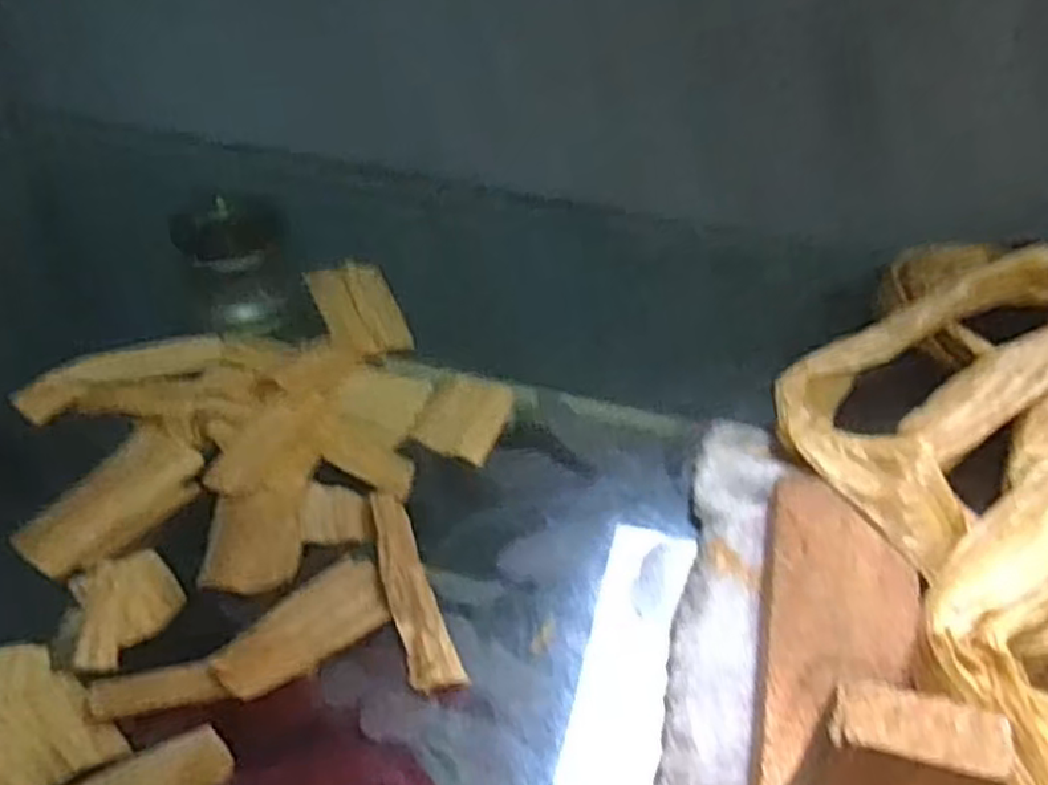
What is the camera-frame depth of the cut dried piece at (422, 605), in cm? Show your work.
Opposite edges: (371, 493), (443, 689)
Physical size across the line of sight ≈ 8.6 cm
Size in the image = √((443 - 371)² + (689 - 493)²) = 209 px
Focal length ≈ 960 px
Depth = focal length · physical size / size in the image = 960 · 8.6 / 209 = 39.5 cm
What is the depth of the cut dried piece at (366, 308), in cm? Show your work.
Opposite edges: (340, 265), (382, 355)
Physical size across the line of sight ≈ 5.3 cm
Size in the image = √((382 - 340)² + (355 - 265)²) = 99 px
Depth = focal length · physical size / size in the image = 960 · 5.3 / 99 = 51.4 cm
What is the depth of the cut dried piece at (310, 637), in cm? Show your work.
Opposite edges: (217, 681), (378, 579)
Physical size across the line of sight ≈ 7.5 cm
Size in the image = √((378 - 217)² + (681 - 579)²) = 191 px
Depth = focal length · physical size / size in the image = 960 · 7.5 / 191 = 37.7 cm
